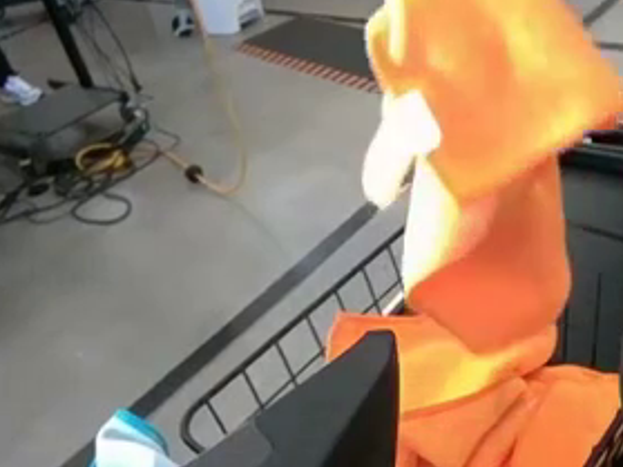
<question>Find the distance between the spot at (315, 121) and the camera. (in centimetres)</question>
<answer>About 311.8 centimetres.</answer>
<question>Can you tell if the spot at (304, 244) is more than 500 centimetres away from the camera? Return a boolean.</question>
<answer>False</answer>
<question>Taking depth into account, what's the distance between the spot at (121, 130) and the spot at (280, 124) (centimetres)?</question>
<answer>70.5 centimetres</answer>
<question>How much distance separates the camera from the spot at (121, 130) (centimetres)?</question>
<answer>It's roughly 334.7 centimetres from the lens.</answer>
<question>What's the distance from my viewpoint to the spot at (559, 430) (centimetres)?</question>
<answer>Estimated at 45.7 centimetres.</answer>
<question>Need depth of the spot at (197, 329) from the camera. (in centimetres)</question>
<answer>Roughly 216.4 centimetres from the viewpoint.</answer>
